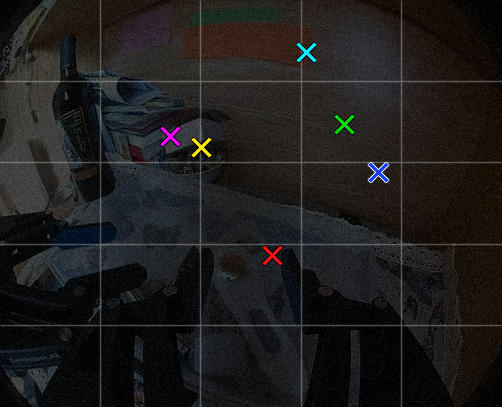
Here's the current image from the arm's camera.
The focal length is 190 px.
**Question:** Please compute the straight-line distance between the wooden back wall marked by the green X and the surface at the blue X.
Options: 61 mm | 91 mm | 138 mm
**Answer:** 91 mm

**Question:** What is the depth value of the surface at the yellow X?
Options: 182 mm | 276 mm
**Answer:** 276 mm

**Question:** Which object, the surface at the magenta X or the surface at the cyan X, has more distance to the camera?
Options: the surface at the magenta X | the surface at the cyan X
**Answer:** the surface at the magenta X

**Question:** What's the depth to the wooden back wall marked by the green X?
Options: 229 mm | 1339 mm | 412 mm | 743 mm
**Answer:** 229 mm

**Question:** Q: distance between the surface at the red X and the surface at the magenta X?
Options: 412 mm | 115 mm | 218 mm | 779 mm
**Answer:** 218 mm

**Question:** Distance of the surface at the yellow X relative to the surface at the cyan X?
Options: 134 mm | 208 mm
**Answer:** 208 mm

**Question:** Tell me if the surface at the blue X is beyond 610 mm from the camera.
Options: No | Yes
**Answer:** No

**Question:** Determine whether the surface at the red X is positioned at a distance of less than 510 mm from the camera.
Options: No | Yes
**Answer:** Yes

